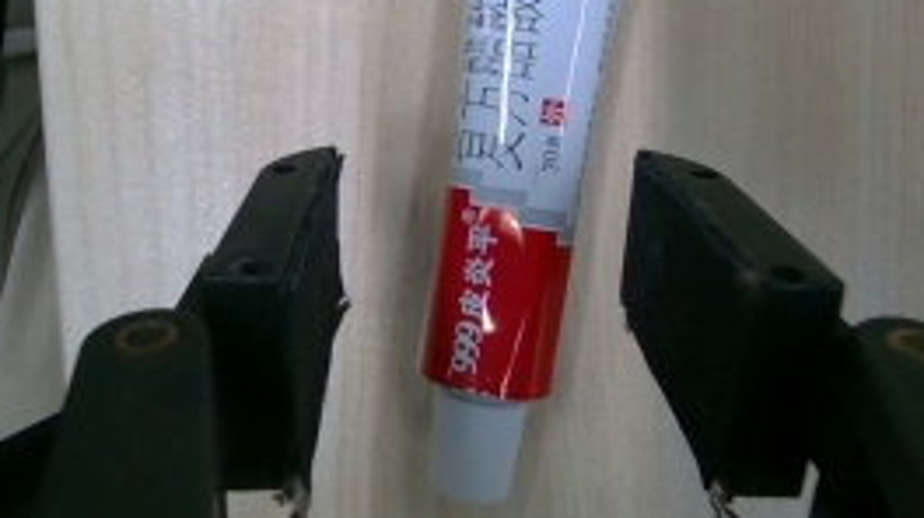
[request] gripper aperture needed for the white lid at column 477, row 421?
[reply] About 0.5 inches
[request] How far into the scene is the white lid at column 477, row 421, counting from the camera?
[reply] About 4.6 inches
